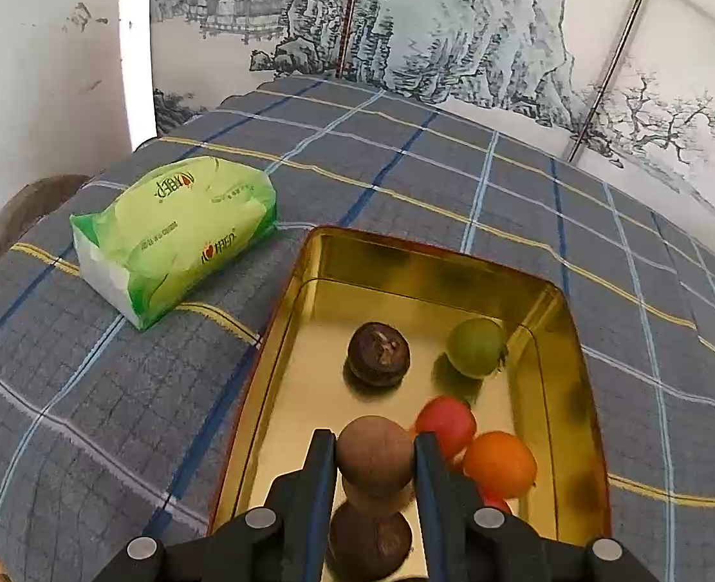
Quick sanity check: the point at (x=652, y=213) more than 1200 mm out from the camera?
No.
Say how far the point at (x=266, y=521) is from the point at (x=607, y=67). No need to be exact.
828 mm.
the point at (x=296, y=279) vs the point at (x=244, y=86), which is further away
The point at (x=244, y=86).
